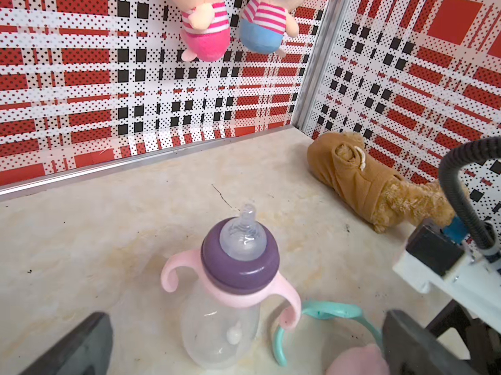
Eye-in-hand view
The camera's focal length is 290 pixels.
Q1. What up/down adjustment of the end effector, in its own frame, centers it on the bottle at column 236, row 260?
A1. Move 6.7 cm down.

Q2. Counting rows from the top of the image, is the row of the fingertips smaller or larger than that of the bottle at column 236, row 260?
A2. The row number is larger for the fingertips.

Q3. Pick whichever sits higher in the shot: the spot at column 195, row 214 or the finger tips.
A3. The spot at column 195, row 214 is higher in the shot.

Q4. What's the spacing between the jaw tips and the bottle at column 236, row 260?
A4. It measures 11.8 cm.

